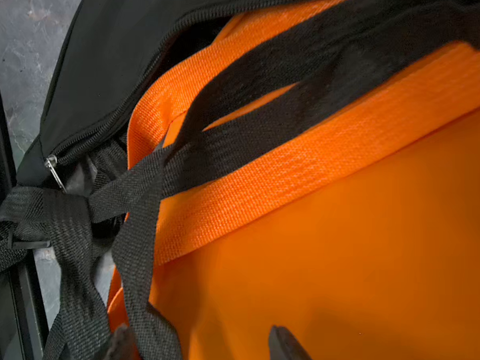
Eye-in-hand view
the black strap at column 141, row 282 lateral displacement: 2.8 centimeters left
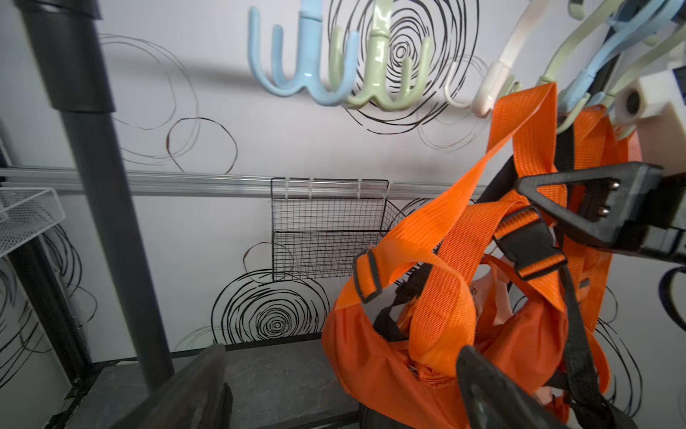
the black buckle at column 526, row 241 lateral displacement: 17.2 centimeters right
